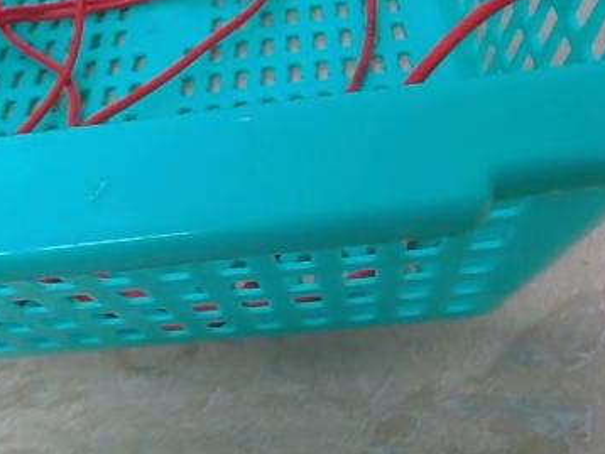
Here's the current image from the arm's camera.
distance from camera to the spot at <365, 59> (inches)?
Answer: About 8.4 in from the camera.
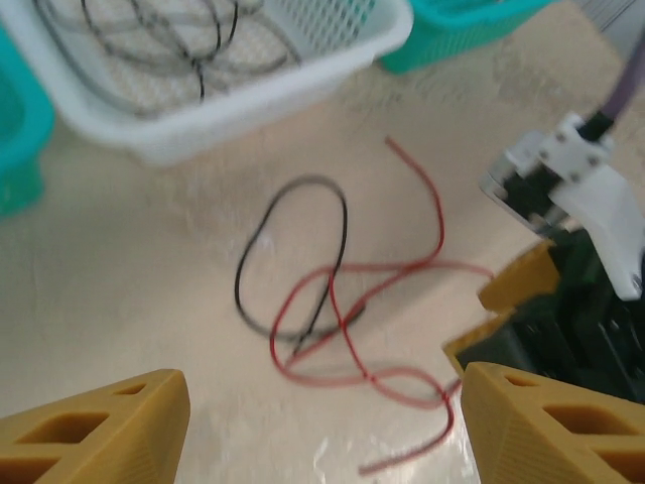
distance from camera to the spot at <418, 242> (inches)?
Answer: About 14.3 in from the camera.
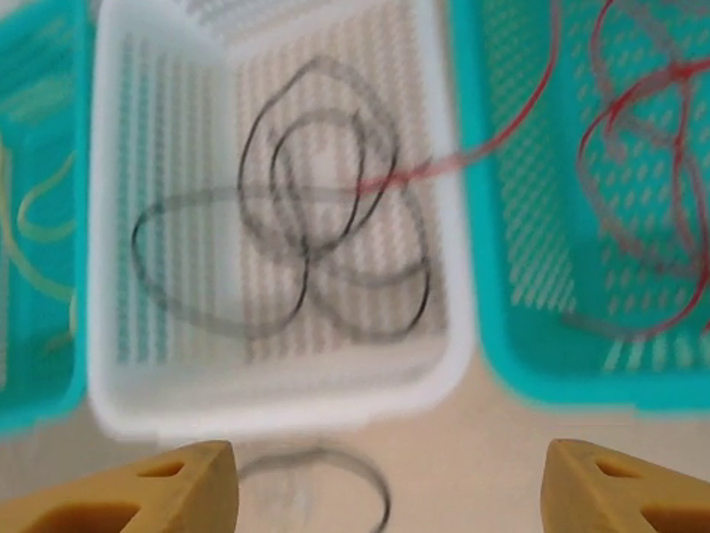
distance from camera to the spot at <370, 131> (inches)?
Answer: About 17.2 in from the camera.
